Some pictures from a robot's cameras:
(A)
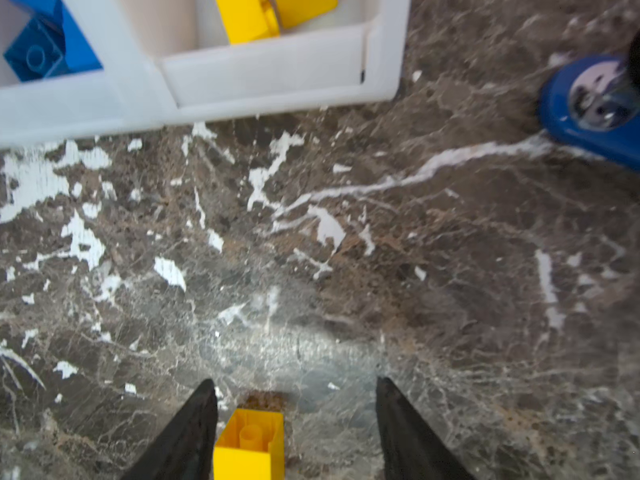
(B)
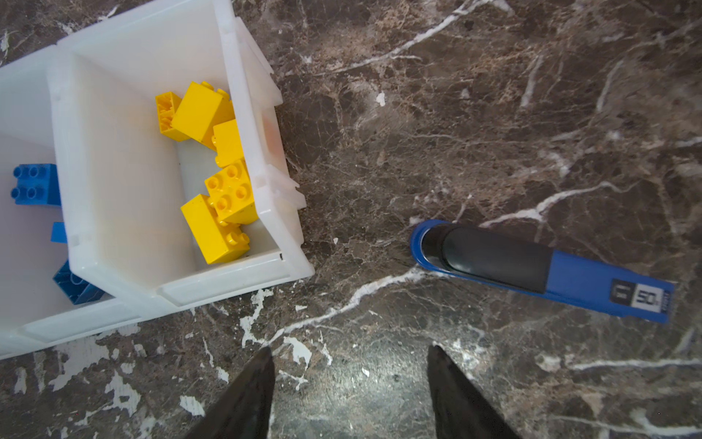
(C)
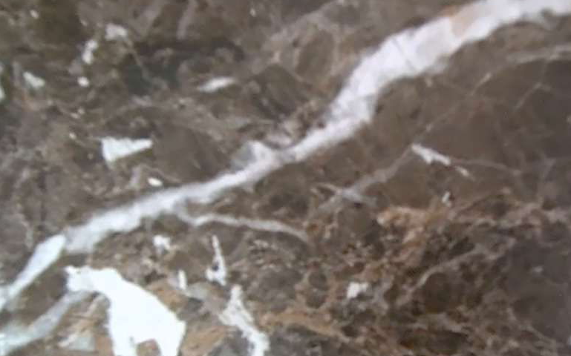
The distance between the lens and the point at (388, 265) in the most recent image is 10 centimetres.
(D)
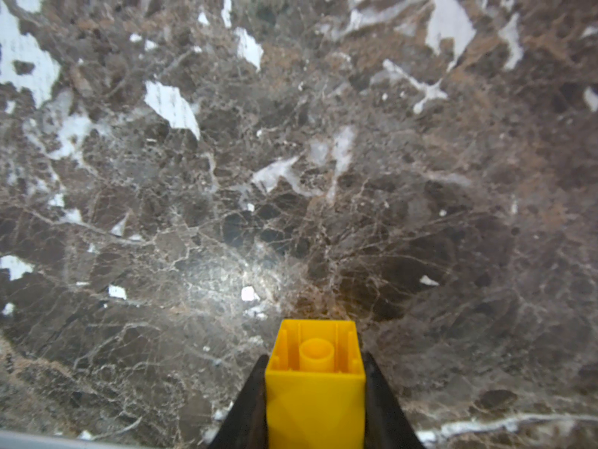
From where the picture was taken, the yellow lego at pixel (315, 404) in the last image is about 8 centimetres away.
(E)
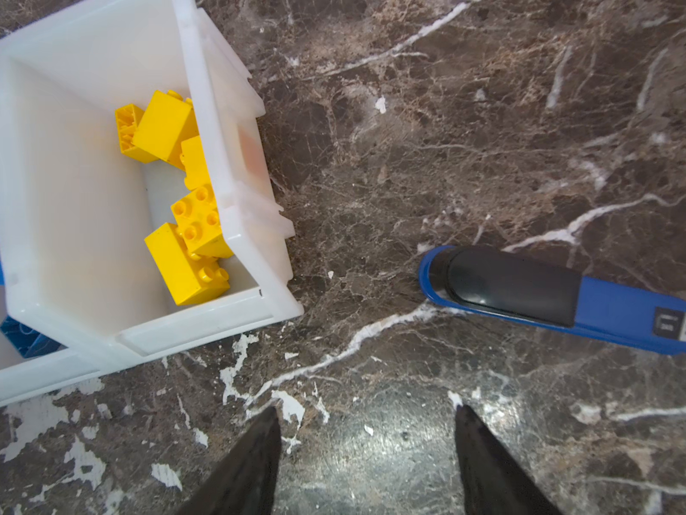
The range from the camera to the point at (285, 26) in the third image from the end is 10 centimetres.
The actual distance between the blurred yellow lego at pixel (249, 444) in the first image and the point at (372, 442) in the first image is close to 7 centimetres.
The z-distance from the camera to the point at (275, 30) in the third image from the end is 10 centimetres.
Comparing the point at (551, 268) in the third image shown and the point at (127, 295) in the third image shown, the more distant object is the point at (127, 295) in the third image shown.
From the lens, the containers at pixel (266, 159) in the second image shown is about 14 centimetres away.
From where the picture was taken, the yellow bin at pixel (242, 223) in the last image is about 14 centimetres away.
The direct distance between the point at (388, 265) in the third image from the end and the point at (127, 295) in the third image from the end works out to 5 centimetres.
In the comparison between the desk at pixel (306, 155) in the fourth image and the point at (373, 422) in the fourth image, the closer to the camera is the point at (373, 422) in the fourth image.
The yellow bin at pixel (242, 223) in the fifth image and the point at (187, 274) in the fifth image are 8 centimetres apart.
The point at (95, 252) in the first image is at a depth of 17 centimetres.
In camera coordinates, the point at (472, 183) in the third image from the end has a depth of 9 centimetres.
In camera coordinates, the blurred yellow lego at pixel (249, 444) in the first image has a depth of 14 centimetres.
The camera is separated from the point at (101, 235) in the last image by 20 centimetres.
